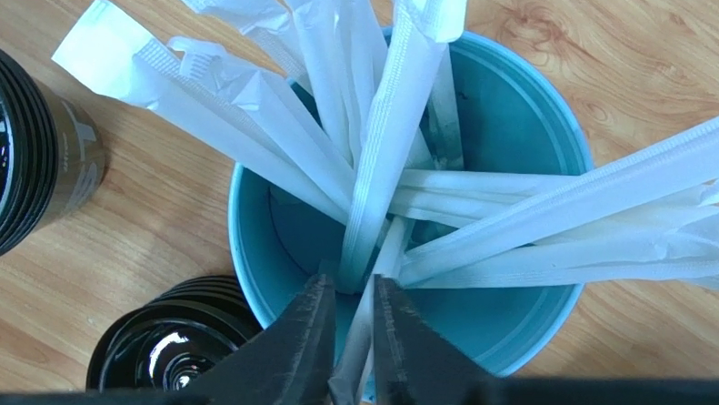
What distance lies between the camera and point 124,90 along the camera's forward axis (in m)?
0.108

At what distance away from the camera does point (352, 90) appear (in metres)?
0.149

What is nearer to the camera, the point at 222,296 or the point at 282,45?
the point at 282,45

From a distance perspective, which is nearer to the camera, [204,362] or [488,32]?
[204,362]

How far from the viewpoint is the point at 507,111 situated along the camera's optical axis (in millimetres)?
197

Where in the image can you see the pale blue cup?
[516,131]

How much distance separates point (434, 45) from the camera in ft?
0.382

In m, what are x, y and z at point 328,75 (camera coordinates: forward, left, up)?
(0.140, 0.007, 0.030)

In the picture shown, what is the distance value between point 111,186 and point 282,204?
0.150 m

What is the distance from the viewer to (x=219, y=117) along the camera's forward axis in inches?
5.17

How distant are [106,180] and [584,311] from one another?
0.890 feet

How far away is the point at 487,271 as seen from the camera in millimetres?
191

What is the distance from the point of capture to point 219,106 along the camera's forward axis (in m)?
0.129

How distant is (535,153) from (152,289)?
0.215 metres

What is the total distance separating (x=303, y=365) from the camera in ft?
0.294

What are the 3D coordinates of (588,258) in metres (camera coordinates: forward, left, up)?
(0.152, -0.060, -0.015)

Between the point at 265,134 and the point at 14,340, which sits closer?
the point at 265,134

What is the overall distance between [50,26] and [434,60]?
25.7 cm
